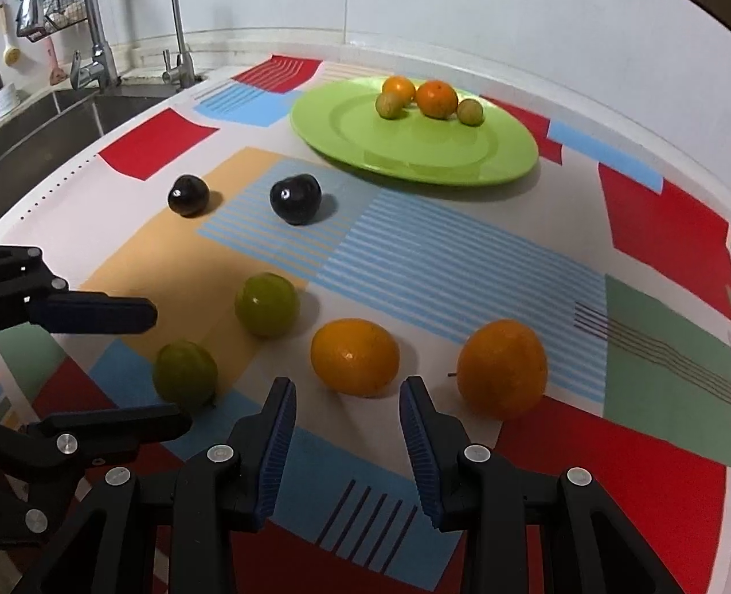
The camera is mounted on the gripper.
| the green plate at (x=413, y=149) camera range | 0.267 m |
